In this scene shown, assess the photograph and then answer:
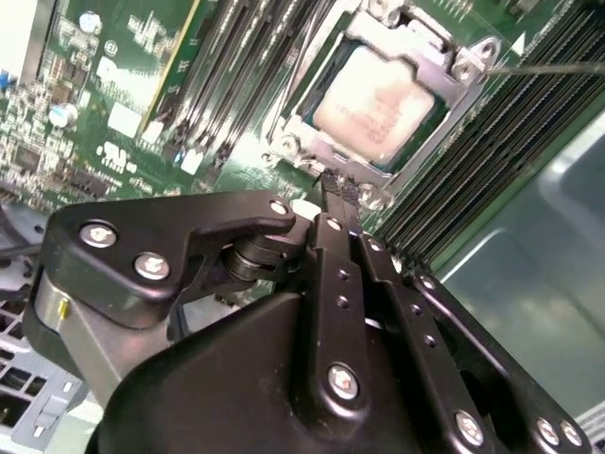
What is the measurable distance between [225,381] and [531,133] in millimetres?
181

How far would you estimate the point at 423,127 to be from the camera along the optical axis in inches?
6.89

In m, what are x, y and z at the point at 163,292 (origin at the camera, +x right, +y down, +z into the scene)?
(-0.025, 0.012, 0.068)

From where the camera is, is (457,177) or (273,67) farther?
(457,177)

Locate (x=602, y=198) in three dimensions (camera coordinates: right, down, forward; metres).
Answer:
(0.126, -0.011, 0.155)

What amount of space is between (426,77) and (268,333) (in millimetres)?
135

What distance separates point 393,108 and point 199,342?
13.7 cm

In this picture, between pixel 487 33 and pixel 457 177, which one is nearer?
pixel 487 33

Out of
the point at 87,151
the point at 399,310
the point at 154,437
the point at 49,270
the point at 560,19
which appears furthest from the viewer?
the point at 87,151

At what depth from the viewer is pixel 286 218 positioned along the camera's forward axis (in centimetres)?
11.2

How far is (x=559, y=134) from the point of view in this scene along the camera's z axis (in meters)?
0.176

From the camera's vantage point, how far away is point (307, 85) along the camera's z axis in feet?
0.548

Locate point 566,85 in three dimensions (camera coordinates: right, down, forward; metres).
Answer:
(0.118, -0.062, 0.164)

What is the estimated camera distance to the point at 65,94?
6.65 inches

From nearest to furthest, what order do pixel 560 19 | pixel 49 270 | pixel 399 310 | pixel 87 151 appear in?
1. pixel 49 270
2. pixel 399 310
3. pixel 560 19
4. pixel 87 151

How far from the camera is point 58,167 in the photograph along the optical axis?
18.9 centimetres

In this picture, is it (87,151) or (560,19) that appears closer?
(560,19)

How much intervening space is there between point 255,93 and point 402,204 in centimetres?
9.2

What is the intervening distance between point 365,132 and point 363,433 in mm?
134

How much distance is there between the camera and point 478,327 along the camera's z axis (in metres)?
0.108

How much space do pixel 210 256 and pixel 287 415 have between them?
1.99 inches

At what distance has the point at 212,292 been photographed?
0.103 m

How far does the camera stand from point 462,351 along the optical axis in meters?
0.103
